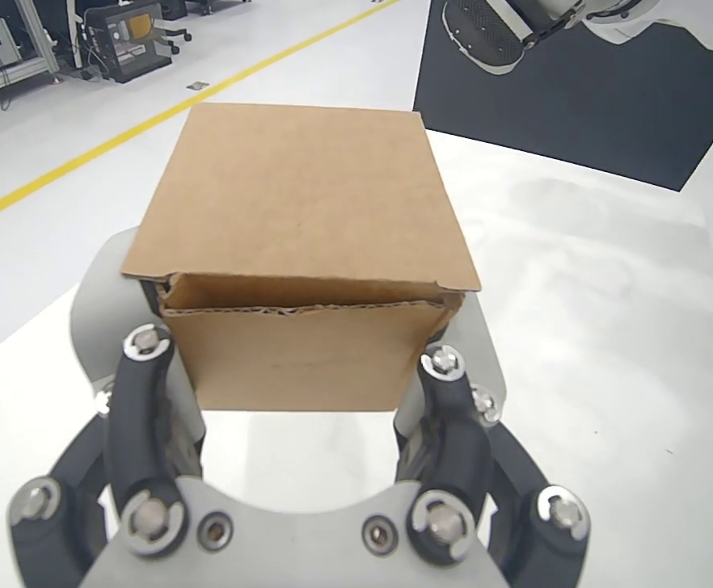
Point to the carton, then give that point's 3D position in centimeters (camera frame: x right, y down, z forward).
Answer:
[300,237], at (-1.4, -1.4, 9.6)

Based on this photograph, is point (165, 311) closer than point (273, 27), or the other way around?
point (165, 311)

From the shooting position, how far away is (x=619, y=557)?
0.879ft

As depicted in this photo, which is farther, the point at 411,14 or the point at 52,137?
the point at 411,14

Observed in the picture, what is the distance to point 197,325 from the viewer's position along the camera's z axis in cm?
9.1

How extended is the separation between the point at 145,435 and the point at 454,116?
1257mm

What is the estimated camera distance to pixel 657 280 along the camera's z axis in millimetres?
438

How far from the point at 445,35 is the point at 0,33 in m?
2.756

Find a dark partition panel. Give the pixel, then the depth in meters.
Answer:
(567, 98), 0.998 meters

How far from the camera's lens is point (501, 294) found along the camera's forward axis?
16.24 inches

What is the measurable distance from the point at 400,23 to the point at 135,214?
313.3cm

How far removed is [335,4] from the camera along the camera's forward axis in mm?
3821

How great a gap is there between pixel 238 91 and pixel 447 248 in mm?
2616

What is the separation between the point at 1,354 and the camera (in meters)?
0.317

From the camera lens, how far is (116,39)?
2.155 metres

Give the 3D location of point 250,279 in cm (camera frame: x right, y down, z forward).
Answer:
(-2.5, -0.3, 8.8)

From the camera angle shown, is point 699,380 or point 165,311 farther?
point 699,380

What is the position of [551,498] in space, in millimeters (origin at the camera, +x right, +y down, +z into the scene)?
(37, 39, 82)

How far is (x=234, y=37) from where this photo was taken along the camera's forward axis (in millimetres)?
3008
